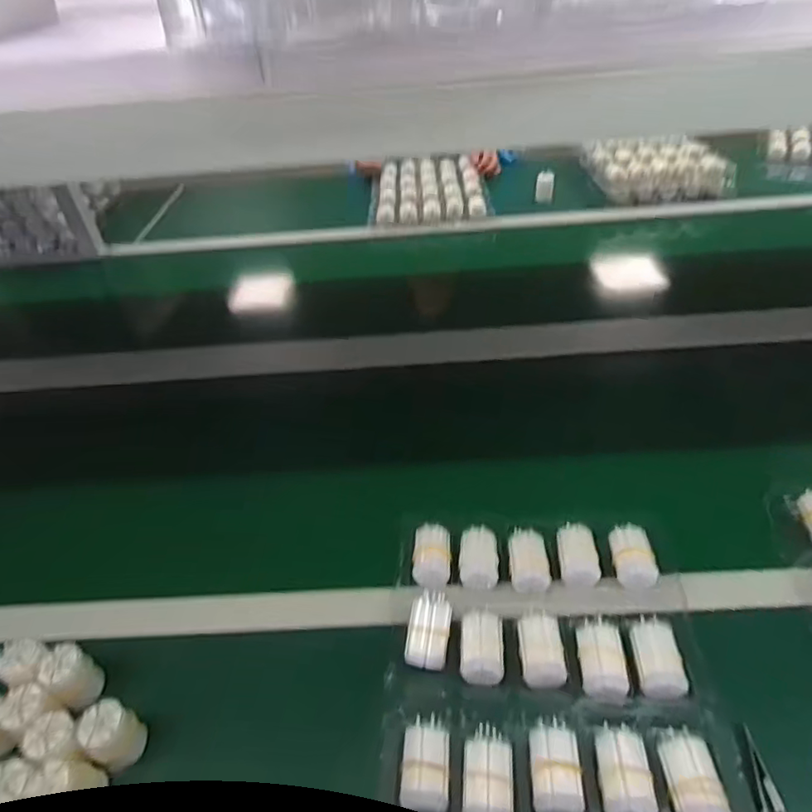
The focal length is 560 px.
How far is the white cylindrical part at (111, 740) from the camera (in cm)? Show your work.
Edges: (87, 708), (135, 763)
Physical size ≈ 6.4 cm
Apparent size = √((135 − 87)² + (763 − 708)²) = 73 px
Depth = focal length × physical size / apparent size = 560 × 6.4 / 73 = 49.1 cm
